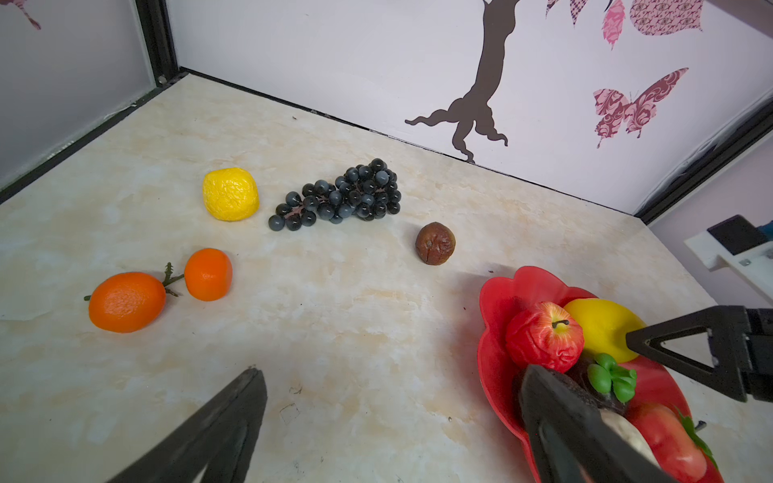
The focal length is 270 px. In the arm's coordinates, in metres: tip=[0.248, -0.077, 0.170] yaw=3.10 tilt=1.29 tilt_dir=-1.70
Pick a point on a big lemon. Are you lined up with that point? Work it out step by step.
Big lemon: pixel (605, 319)
Spot straight below the gripper: (326, 463)
Error right in the image ≈ 0.278 m
Error up in the image ≈ 0.119 m
Image right, in the arm's axes = (cos(yaw), sin(yaw)) = (cos(3.10), sin(3.10)) = (-0.999, 0.042)
Image up, in the arm's axes = (-sin(yaw), cos(yaw)) = (-0.042, -0.999)
Move = error right × image right + error up × image up = 0.278 × (-0.999, 0.042) + 0.119 × (-0.042, -0.999) = (-0.283, -0.107) m
New position = tip + move = (0.248, -0.077) + (-0.283, -0.107) = (-0.035, -0.184) m
Length of the move = √((-0.283)² + (-0.107)²) = 0.303 m
Lined up (within 0.02 m)? 0.303 ≥ 0.02, so no
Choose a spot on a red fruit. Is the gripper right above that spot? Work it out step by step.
Red fruit: pixel (543, 334)
Spot straight below the gripper: (326, 463)
Error right in the image ≈ 0.192 m
Error up in the image ≈ 0.094 m
Image right, in the arm's axes = (cos(yaw), sin(yaw)) = (cos(3.10), sin(3.10)) = (-0.999, 0.042)
Image up, in the arm's axes = (-sin(yaw), cos(yaw)) = (-0.042, -0.999)
Move = error right × image right + error up × image up = 0.192 × (-0.999, 0.042) + 0.094 × (-0.042, -0.999) = (-0.196, -0.086) m
New position = tip + move = (0.248, -0.077) + (-0.196, -0.086) = (0.052, -0.163) m
Length of the move = √((-0.196)² + (-0.086)²) = 0.214 m
Lined up (within 0.02 m)? 0.214 ≥ 0.02, so no
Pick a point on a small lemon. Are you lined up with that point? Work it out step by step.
Small lemon: pixel (232, 202)
Spot straight below the gripper: (326, 463)
Error right in the image ≈ -0.136 m
Error up in the image ≈ 0.193 m
Image right, in the arm's axes = (cos(yaw), sin(yaw)) = (cos(3.10), sin(3.10)) = (-0.999, 0.042)
Image up, in the arm's axes = (-sin(yaw), cos(yaw)) = (-0.042, -0.999)
Move = error right × image right + error up × image up = -0.136 × (-0.999, 0.042) + 0.193 × (-0.042, -0.999) = (0.128, -0.199) m
New position = tip + move = (0.248, -0.077) + (0.128, -0.199) = (0.376, -0.276) m
Length of the move = √(0.128² + (-0.199)²) = 0.237 m
Lined up (within 0.02 m)? 0.237 ≥ 0.02, so no
